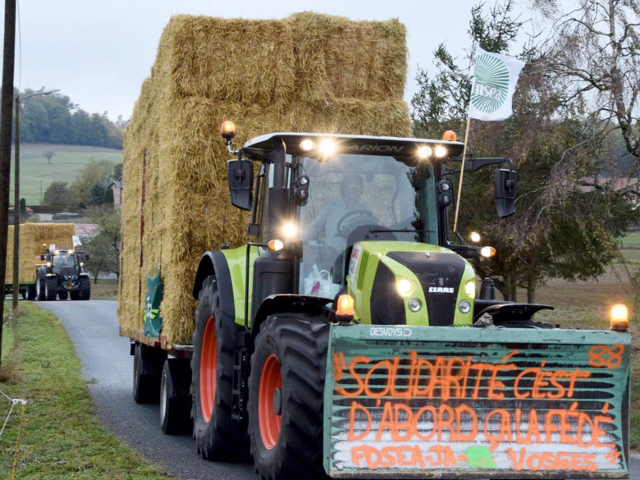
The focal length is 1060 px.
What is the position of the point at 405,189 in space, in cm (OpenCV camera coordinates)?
(70, -42, 866)

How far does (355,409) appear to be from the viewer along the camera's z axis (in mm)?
6950

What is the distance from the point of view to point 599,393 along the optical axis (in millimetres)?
7270

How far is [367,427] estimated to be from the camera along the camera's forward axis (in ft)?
22.8

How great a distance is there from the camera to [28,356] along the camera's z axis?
21173mm

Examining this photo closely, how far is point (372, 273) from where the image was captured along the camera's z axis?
7.73 meters

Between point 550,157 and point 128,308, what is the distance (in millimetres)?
9536

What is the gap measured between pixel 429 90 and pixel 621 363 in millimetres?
17445

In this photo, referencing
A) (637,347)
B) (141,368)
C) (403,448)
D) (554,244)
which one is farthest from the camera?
(554,244)

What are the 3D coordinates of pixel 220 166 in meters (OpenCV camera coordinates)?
(-1.02, -0.76, 10.80)

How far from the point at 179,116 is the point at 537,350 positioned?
5.09m

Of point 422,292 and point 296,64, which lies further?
point 296,64

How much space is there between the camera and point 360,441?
22.6 ft

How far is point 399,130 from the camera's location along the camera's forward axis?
1142cm

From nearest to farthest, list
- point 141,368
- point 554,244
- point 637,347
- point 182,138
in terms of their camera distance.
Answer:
1. point 182,138
2. point 141,368
3. point 637,347
4. point 554,244

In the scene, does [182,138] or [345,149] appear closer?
[345,149]

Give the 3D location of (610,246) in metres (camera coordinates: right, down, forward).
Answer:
(4.36, 0.10, 15.87)

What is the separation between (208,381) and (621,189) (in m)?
6.61

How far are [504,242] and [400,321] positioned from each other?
12.1 m

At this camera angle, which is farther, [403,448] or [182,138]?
[182,138]

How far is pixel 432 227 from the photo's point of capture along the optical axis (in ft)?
28.2

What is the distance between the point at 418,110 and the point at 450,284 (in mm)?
17011

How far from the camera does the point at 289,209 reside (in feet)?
28.1
